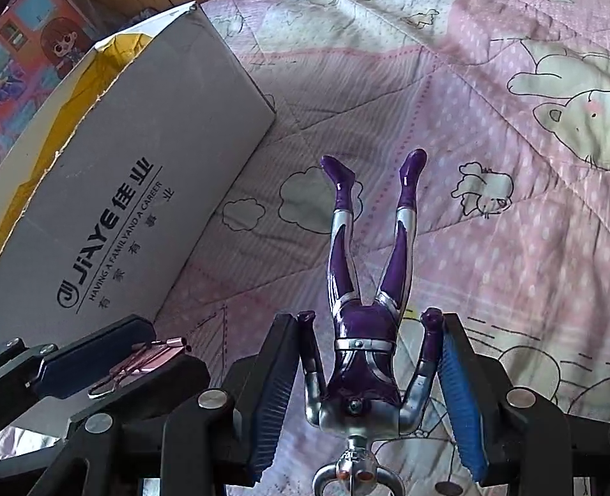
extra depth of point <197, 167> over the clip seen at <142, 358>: 11.8 centimetres
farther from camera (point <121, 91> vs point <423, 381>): point <121, 91>
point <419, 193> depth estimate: 21.3 centimetres
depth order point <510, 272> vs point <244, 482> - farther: point <510, 272>
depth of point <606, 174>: 16.1 centimetres
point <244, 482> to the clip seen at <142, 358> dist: 8.9 centimetres
